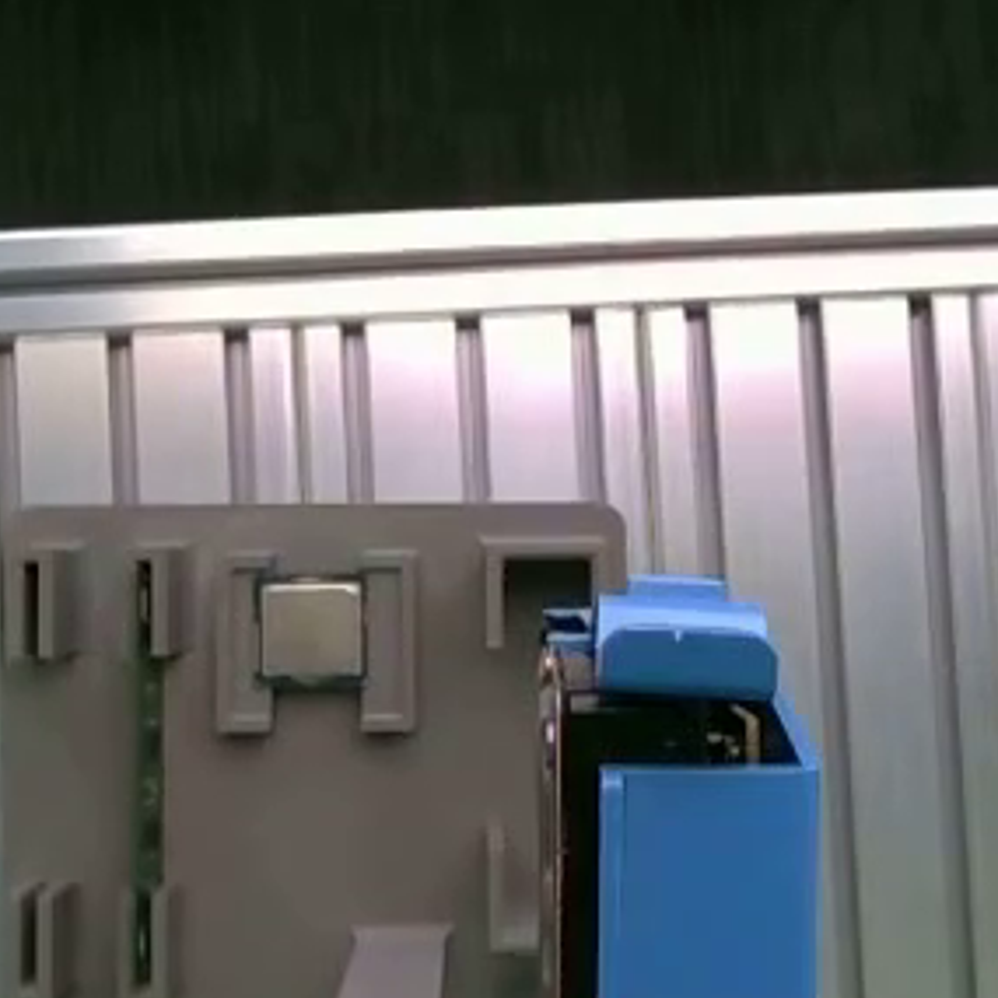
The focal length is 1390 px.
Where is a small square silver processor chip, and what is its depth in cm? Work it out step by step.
Position in the image: (309, 614)
Edges: (311, 579), (311, 684)
Apparent size = 684 - 579 = 105 px
Actual size ≈ 3.4 cm
Depth = focal length * actual size / apparent size = 1390 * 3.4 / 105 = 45.0 cm
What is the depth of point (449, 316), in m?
0.47
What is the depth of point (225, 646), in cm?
44.8
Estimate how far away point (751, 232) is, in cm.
48.1
